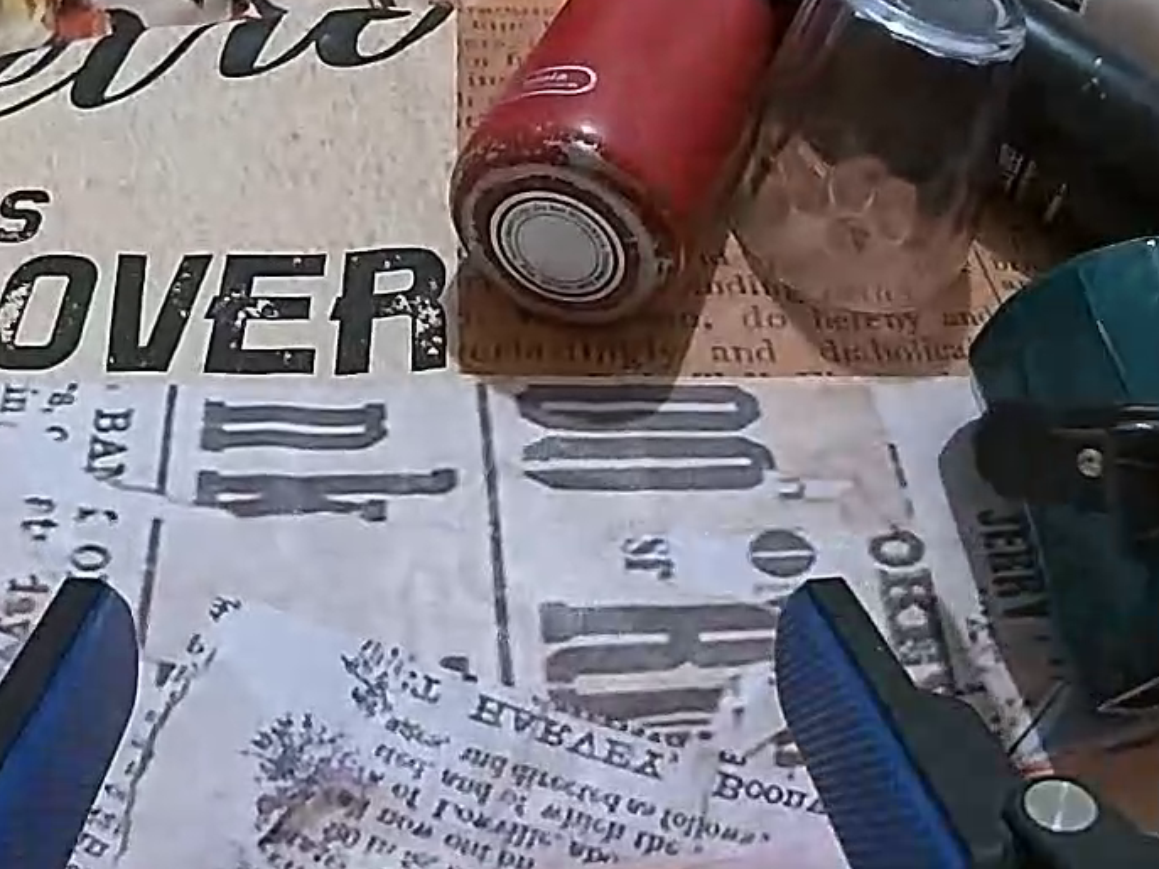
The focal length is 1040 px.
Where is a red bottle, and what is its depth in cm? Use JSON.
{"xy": [601, 164], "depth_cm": 21.5}
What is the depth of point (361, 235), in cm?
28.0
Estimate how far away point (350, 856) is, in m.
0.17
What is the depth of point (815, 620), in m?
0.10
